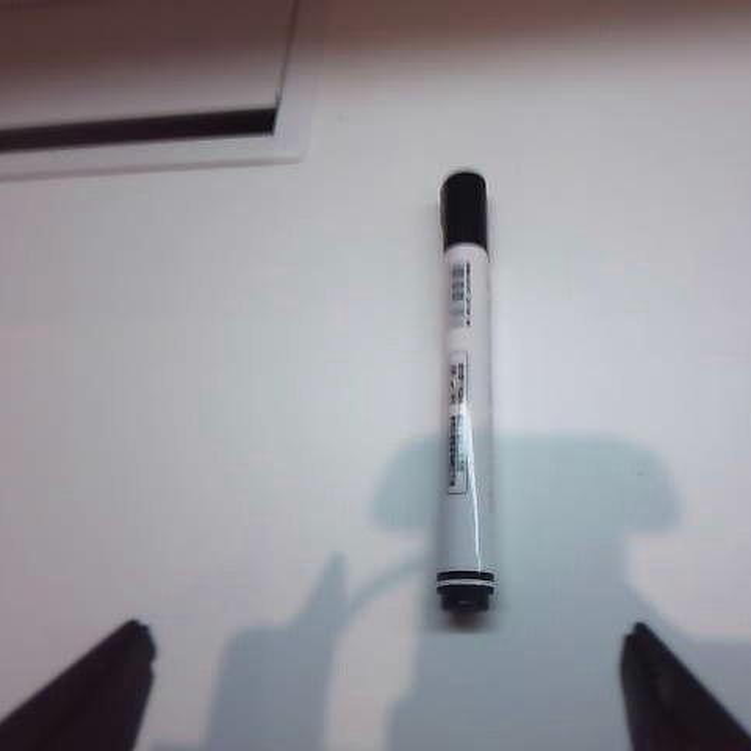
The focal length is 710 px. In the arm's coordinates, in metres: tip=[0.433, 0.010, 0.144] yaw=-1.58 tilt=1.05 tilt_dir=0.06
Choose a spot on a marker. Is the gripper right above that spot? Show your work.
Marker: pixel (465, 579)
Spot straight below the gripper: (469, 703)
Offset right in the picture ≈ 0.000 m
Offset up in the picture ≈ 0.028 m
Picture right, in the arm's axes = (cos(yaw), sin(yaw)) = (cos(-1.58), sin(-1.58)) = (-0.009, -1.000)
Picture up, in the arm's axes = (-sin(yaw), cos(yaw)) = (1.000, -0.009)
Move = offset right * picture right + offset up * picture up = 0.000 * (-0.009, -1.000) + 0.028 * (1.000, -0.009) = (0.028, 0.000) m
Goal = tip + move = (0.433, 0.010) + (0.028, 0.000) = (0.461, 0.010) m
Length of the move = sqrt(0.028^2 + 0.000^2) = 0.028 m
Lined up (within 0.02 m)? 0.028 >= 0.02, so no
